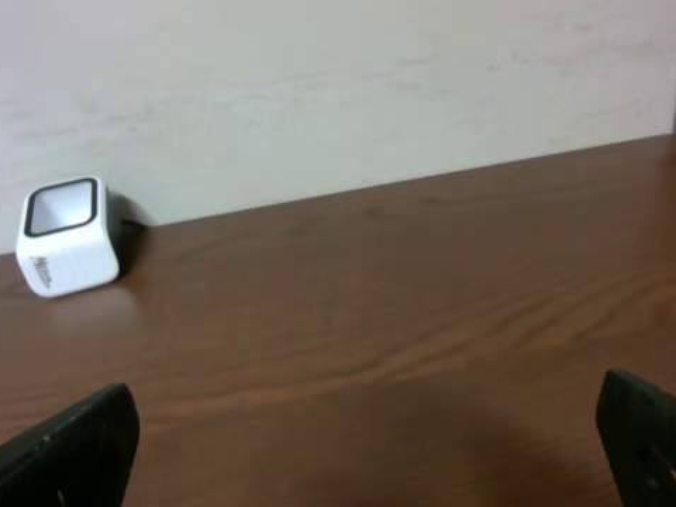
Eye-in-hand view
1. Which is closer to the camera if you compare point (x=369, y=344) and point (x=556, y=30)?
point (x=369, y=344)
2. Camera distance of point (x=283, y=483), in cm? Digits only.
26.7
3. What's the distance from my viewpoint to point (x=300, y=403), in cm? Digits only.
31.6
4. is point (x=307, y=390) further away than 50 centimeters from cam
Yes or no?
No
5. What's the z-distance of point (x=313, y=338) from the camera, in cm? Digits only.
36.9
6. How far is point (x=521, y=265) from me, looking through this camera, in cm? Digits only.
40.9
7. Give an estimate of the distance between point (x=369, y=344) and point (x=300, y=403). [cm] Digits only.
7.1
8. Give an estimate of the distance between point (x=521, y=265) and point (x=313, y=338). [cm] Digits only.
20.0
